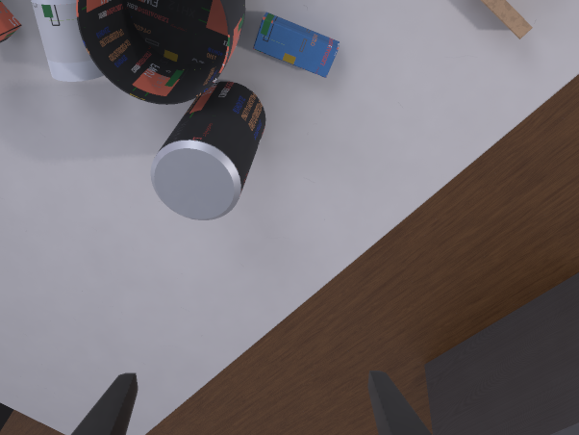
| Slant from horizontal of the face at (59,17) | 13° |
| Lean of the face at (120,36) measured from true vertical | 4° |
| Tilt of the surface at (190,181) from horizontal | 0° |
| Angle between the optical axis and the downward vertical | 35° |
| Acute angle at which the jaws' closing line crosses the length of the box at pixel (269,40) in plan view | 19° |
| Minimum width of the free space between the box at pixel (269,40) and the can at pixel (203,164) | 3.7 cm |
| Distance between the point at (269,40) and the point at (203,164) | 11.9 cm |
